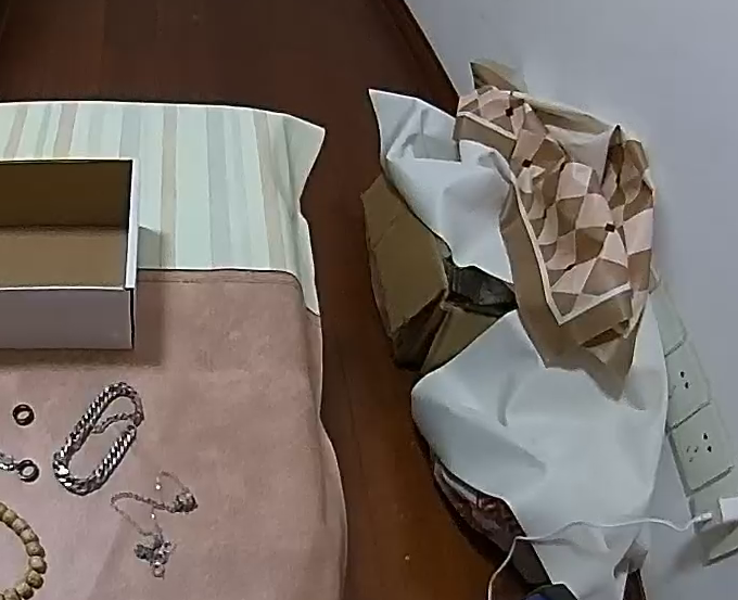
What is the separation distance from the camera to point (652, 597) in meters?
0.79

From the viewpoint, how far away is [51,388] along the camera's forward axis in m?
0.39

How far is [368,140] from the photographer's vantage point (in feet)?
4.30

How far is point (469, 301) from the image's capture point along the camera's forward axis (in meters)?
0.92

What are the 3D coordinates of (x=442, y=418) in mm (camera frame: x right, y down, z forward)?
(95, 147, 841)

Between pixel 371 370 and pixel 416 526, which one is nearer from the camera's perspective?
pixel 416 526

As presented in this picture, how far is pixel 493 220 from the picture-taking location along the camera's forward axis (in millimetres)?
956

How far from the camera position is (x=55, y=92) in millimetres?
1182

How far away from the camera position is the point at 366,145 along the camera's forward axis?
4.267 feet

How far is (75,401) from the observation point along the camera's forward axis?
15.36 inches

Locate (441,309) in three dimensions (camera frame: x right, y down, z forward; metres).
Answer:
(0.095, 0.011, 0.876)

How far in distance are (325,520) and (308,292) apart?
0.20 m

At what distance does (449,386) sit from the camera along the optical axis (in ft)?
2.83

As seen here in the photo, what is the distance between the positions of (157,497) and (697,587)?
692 millimetres

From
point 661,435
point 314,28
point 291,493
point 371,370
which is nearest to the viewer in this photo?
point 291,493

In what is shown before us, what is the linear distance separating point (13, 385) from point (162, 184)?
21.0 cm

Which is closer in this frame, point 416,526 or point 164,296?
point 164,296

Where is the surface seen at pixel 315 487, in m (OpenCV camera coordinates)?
(-0.032, 0.118, 0.408)

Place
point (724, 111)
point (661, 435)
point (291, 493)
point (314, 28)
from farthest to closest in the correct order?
point (314, 28)
point (661, 435)
point (724, 111)
point (291, 493)

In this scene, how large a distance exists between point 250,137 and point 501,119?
542 millimetres

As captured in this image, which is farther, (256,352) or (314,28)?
(314,28)

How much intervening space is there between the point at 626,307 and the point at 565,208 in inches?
6.18

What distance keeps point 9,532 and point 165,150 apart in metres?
0.34
